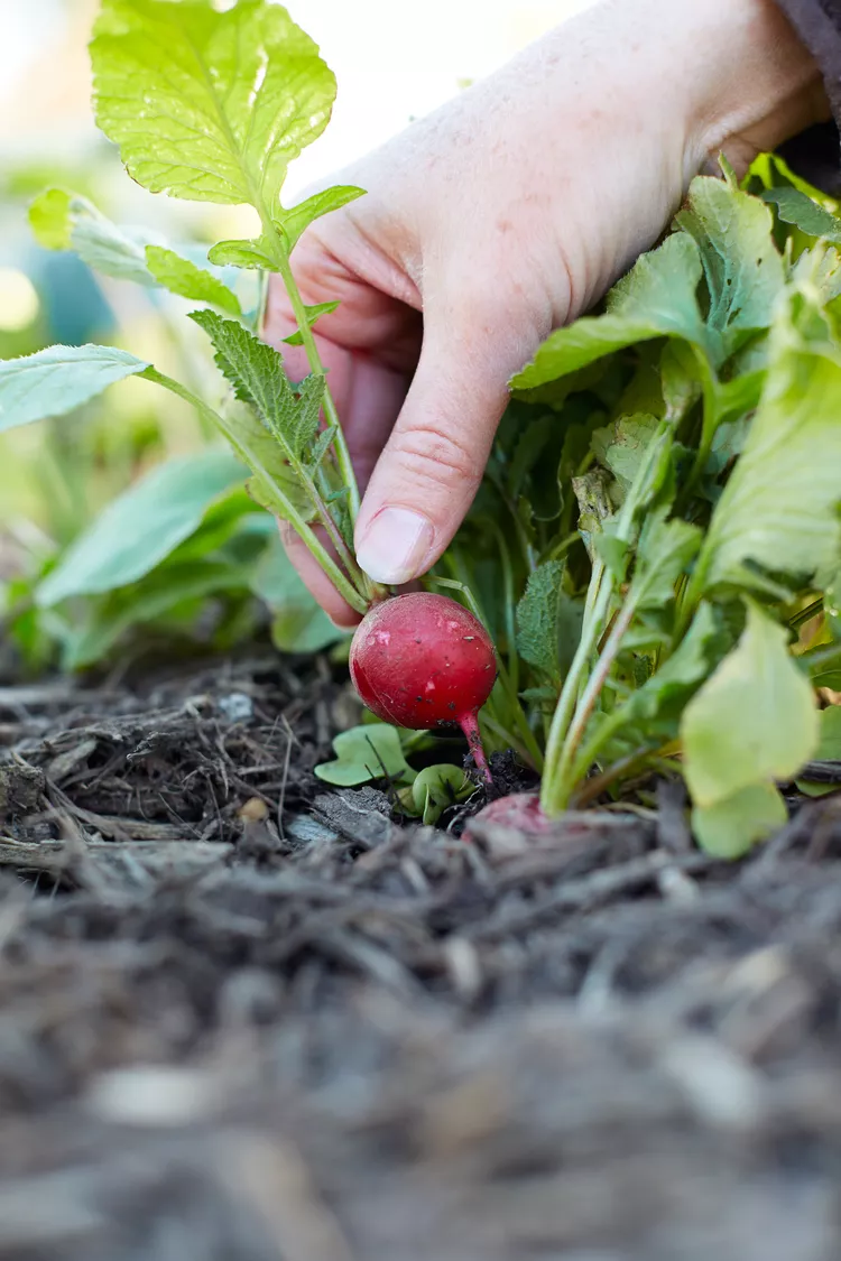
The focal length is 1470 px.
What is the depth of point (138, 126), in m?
0.30
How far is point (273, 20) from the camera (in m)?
0.28
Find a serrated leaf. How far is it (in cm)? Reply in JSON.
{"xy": [749, 717], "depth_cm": 24.0}
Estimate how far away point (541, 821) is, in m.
0.27
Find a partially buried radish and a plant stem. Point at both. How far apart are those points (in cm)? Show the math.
Partially buried radish: pixel (424, 665), depth ≈ 30.4 cm
Plant stem: pixel (313, 361), depth ≈ 31.8 cm
Offset in the image plane ≈ 7.0 cm
Depth offset = 31.8 − 30.4 = 1.4 cm
Straight-line distance = √(offset in the image plane² + depth offset²) = √(7.0² + 1.4²) = 7.1 cm
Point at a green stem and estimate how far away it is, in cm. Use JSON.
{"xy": [587, 647], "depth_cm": 28.6}
